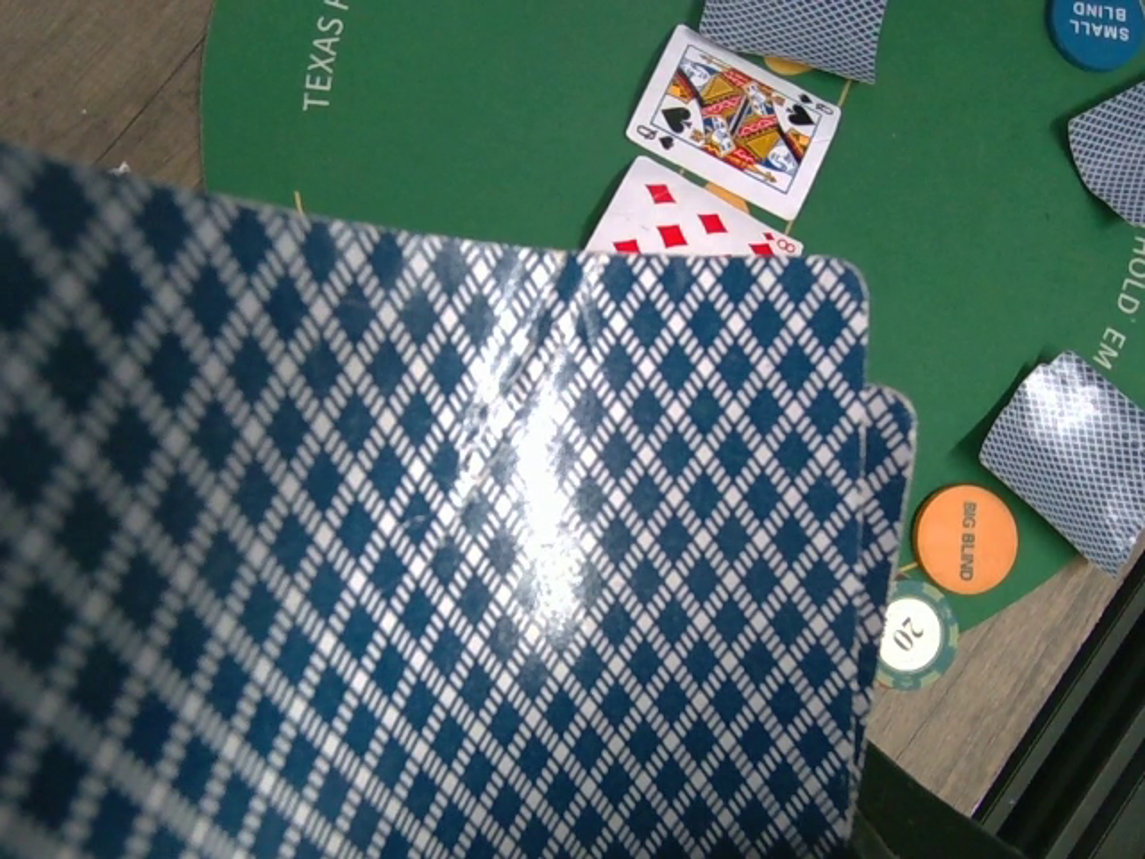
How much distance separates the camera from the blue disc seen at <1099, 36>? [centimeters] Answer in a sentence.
In this image, the depth of the blue disc seen at <1099, 36> is roughly 33 centimetres.
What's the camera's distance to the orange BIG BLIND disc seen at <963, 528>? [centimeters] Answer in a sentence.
The camera's distance to the orange BIG BLIND disc seen at <963, 528> comes out to 31 centimetres.
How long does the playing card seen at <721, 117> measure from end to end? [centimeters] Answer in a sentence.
At its longest, the playing card seen at <721, 117> measures roughly 8 centimetres.
